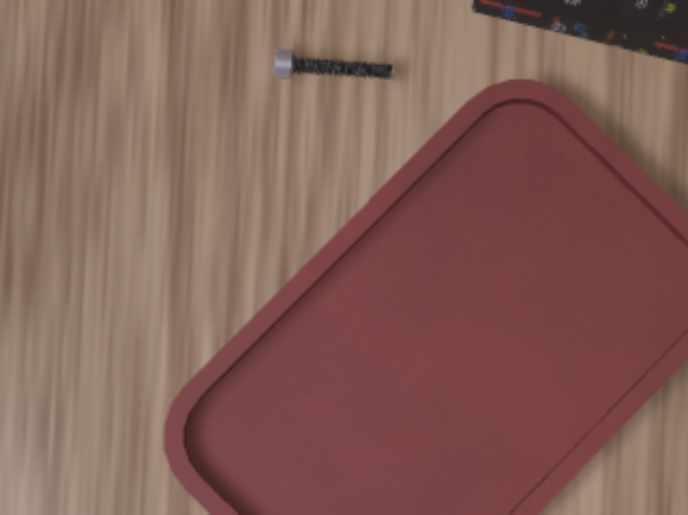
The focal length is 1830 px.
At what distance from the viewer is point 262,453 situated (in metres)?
0.566

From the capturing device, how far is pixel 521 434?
0.566m

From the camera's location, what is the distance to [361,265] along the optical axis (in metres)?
0.573

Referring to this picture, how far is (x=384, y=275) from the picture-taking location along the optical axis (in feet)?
1.878

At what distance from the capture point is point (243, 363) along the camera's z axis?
570 mm

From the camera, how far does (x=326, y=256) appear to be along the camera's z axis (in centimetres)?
56.6

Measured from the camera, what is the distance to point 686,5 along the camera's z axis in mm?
520
